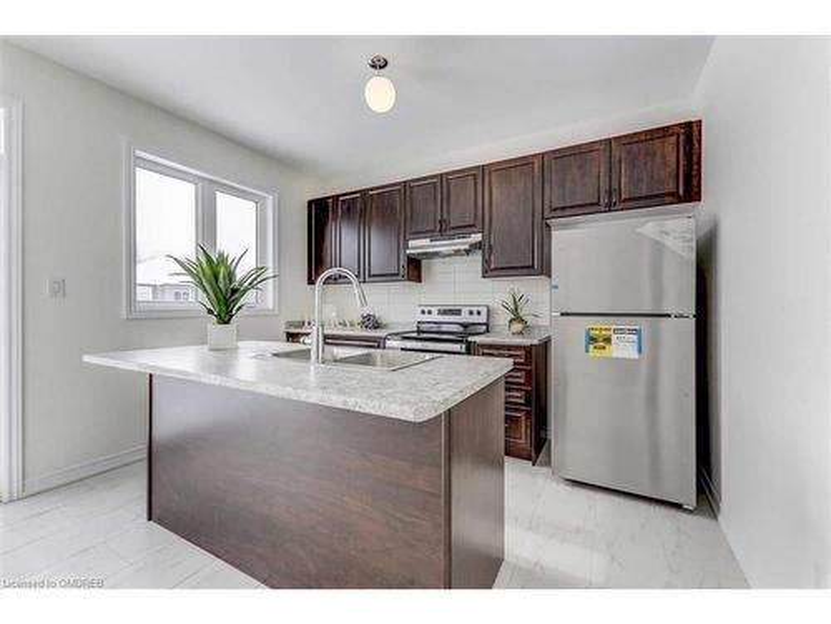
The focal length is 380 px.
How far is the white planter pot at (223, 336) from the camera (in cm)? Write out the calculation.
Opposite edges: (206, 336), (237, 336)
Actual span ≈ 15.2 cm
Span in pixels = 237 − 206 = 31 px
Depth = focal length × actual span / span in pixels = 380 × 15.2 / 31 = 186.3 cm
